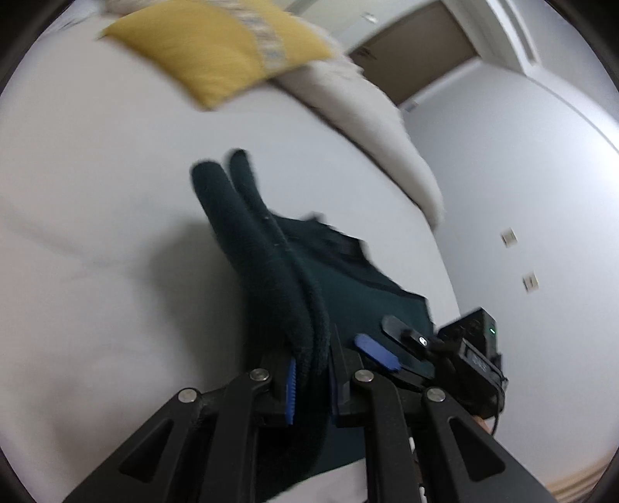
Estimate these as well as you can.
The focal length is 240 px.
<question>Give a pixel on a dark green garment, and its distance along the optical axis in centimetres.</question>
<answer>(347, 286), 29.4 cm</answer>
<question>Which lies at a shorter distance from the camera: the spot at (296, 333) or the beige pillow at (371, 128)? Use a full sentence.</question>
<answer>Between the spot at (296, 333) and the beige pillow at (371, 128), the one more in the foreground is the spot at (296, 333).</answer>
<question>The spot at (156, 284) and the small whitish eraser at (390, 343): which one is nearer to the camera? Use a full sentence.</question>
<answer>I can't find the small whitish eraser in this picture.</answer>
